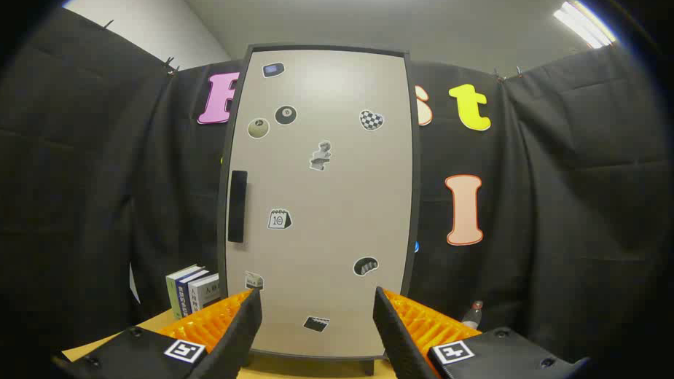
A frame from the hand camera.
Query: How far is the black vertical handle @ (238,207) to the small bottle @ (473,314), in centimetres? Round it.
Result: Approximately 79 cm
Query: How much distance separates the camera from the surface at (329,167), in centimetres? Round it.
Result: Approximately 44 cm
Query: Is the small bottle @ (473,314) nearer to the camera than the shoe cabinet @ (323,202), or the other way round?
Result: The shoe cabinet
